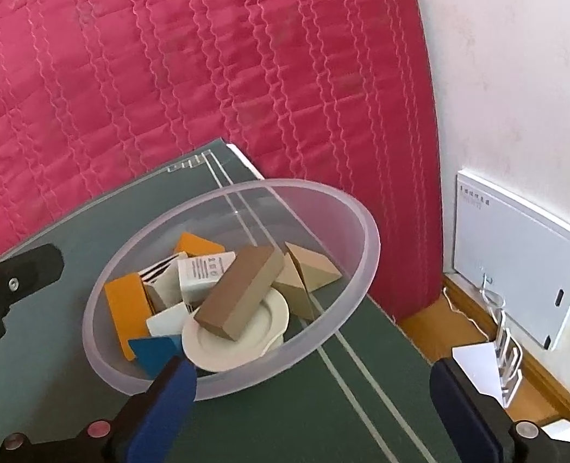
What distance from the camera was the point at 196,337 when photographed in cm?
18.5

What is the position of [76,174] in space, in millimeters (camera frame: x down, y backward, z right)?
(-121, -557, -404)

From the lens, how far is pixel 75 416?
0.584 ft

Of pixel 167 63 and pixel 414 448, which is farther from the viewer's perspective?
pixel 167 63

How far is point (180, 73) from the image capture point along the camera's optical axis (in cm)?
55.0

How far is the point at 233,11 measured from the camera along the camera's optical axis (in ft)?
1.72

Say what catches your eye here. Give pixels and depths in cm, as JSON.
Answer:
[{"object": "cream plate", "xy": [251, 335], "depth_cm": 18.2}, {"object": "brown block", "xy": [240, 299], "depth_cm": 18.1}]

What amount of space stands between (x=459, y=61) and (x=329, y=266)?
2.169 ft

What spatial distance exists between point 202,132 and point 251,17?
0.24 meters

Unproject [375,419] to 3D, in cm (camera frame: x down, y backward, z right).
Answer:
(9.1, -14.2, 4.3)

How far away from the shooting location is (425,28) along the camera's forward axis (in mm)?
646

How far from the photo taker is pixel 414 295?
0.98 meters

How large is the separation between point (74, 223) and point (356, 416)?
0.55m

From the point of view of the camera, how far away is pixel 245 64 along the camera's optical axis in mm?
577

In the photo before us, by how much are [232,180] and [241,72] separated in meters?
0.27

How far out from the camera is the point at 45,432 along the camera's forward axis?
16.8cm

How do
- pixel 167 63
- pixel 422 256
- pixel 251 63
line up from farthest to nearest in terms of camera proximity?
pixel 422 256 > pixel 251 63 > pixel 167 63

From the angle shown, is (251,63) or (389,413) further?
(251,63)
